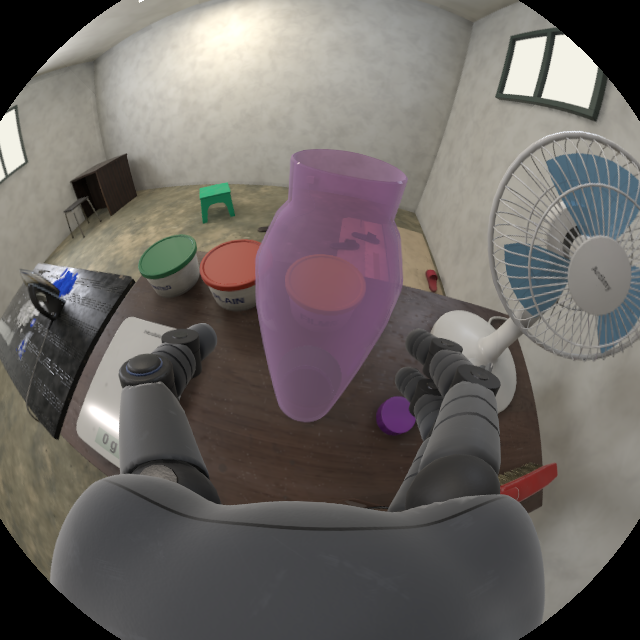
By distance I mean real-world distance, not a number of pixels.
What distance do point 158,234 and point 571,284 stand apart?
8.313 ft

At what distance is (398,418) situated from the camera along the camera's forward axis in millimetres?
251

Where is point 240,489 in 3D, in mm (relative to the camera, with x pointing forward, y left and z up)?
(197, 91, -193)

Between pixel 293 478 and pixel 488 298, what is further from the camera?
pixel 488 298

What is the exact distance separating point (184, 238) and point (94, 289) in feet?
2.037

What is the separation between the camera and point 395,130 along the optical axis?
1718mm

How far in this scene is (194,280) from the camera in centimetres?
35.9

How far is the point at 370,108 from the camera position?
156.8cm

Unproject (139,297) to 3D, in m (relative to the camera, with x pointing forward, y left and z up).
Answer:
(0.334, 0.342, 0.043)

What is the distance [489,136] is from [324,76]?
1.674m

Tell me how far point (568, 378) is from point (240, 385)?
106.1 centimetres

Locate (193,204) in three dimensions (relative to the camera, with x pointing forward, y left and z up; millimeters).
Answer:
(2081, 1445, 1320)

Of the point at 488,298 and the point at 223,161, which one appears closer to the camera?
the point at 488,298

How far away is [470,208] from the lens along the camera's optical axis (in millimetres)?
1287

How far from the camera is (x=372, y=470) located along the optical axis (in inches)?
8.96

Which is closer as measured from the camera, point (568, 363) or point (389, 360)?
point (389, 360)

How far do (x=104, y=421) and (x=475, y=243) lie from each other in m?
1.841

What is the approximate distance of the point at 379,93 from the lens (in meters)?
1.408

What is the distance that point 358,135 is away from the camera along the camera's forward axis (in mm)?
1847

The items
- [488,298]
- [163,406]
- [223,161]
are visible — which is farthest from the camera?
[223,161]

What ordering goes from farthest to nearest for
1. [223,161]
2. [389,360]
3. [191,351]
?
[223,161], [389,360], [191,351]

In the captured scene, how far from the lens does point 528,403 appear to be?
0.952 feet

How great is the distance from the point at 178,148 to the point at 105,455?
11.344ft
